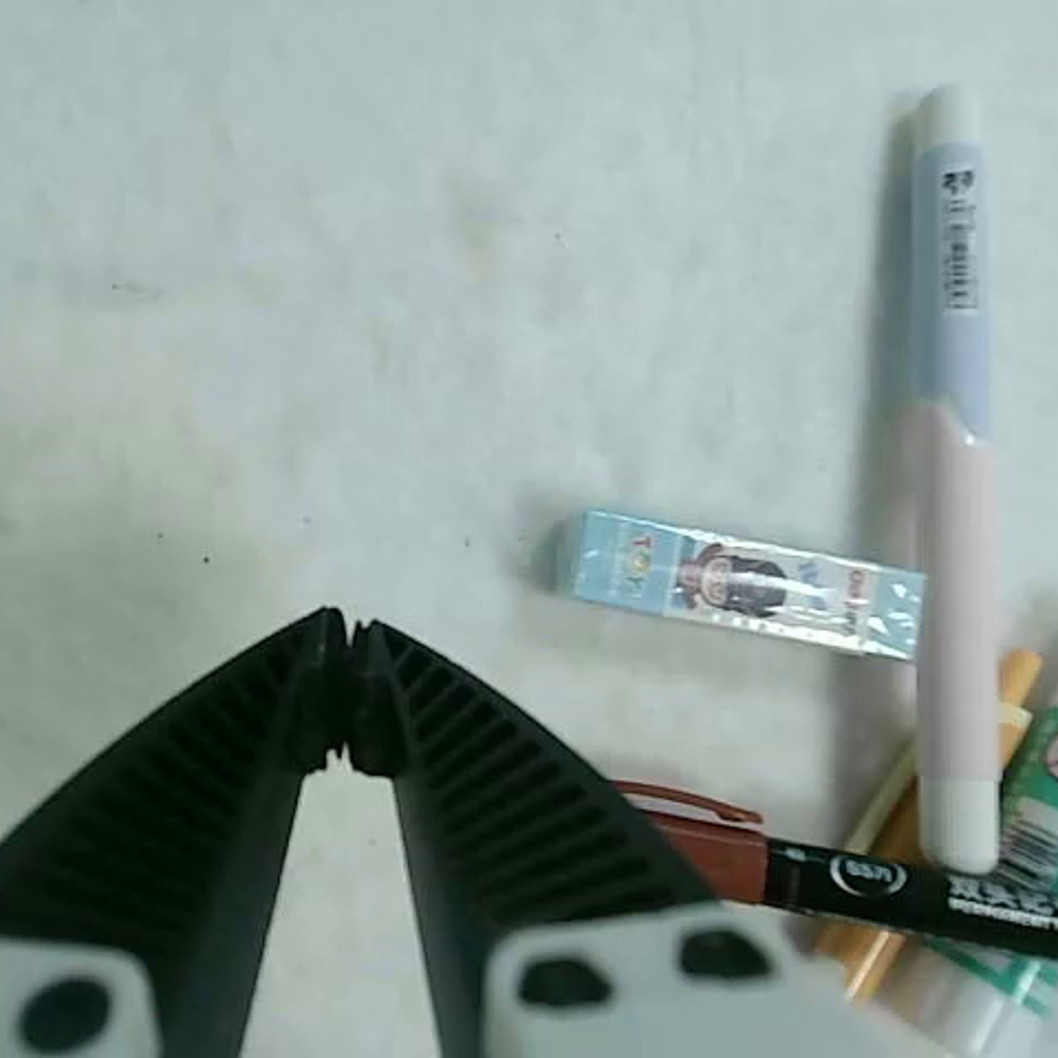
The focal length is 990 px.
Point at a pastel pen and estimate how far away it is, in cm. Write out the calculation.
Position in the image: (951, 292)
Edge pixels: (947, 87), (959, 869)
Size in pixels = √((959 - 947)² + (869 - 87)²) = 782 px
Physical size ≈ 14.5 cm
Depth = focal length · physical size / size in pixels = 990 · 14.5 / 782 = 18.4 cm
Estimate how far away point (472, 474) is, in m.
0.185
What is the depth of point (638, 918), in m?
0.079
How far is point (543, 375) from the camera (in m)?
0.187
